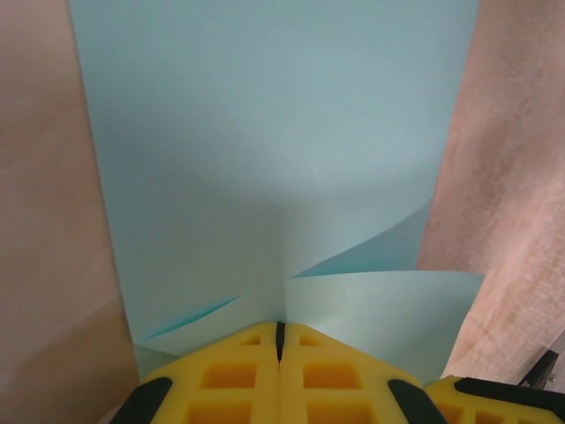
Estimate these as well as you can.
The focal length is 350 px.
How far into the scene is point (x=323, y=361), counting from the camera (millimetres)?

It's 71 mm away.

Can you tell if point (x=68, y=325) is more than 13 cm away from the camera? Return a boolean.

False

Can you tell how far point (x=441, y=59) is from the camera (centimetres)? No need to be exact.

Roughly 10 cm from the viewpoint.

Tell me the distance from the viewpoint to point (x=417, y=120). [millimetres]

That's 99 mm.

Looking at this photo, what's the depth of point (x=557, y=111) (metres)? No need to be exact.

Point (x=557, y=111) sits about 0.16 m away.

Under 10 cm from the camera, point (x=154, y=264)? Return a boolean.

True

